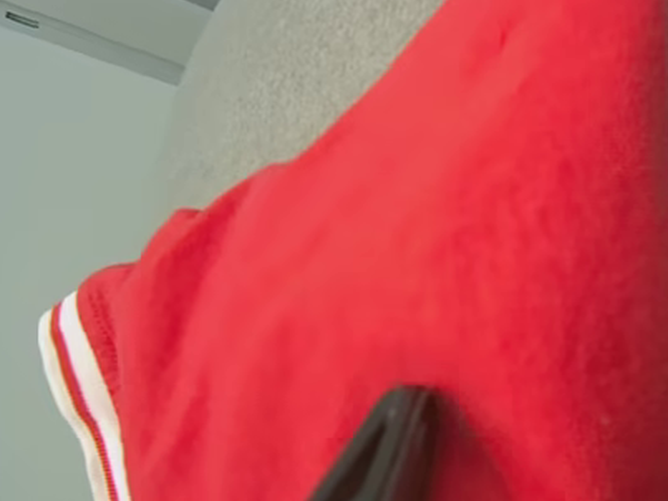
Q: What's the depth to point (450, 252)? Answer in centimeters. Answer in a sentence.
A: It's 11.1 cm away.
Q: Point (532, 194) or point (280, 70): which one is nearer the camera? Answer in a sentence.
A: Point (532, 194) is the nearer one.
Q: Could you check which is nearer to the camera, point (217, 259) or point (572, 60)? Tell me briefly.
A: Should be point (572, 60).
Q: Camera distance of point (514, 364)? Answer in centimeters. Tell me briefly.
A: Depth: 9.9 cm.
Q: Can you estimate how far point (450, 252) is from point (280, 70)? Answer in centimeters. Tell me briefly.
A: 21.0 cm or so.
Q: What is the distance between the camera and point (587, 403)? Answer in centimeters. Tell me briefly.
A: Roughly 9.2 cm from the viewpoint.
